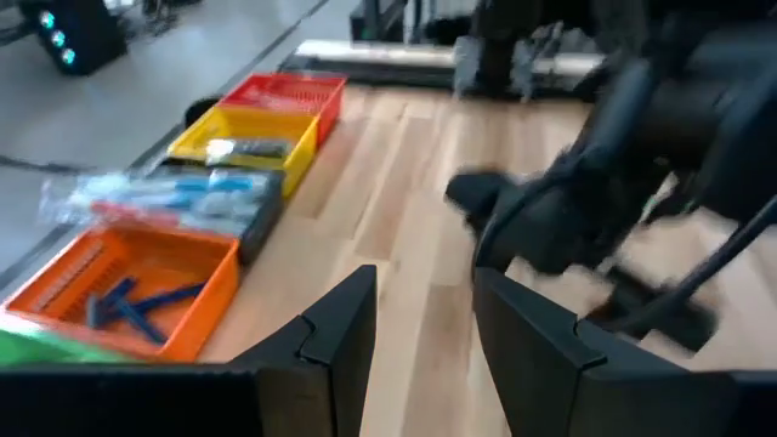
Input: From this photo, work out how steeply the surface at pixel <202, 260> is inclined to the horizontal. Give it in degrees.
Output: 82 deg
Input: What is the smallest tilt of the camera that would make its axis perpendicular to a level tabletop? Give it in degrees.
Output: 46 deg
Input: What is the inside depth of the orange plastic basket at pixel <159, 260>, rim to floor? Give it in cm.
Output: 5.7 centimetres
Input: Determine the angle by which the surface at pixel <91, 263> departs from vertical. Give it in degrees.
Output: 13 deg
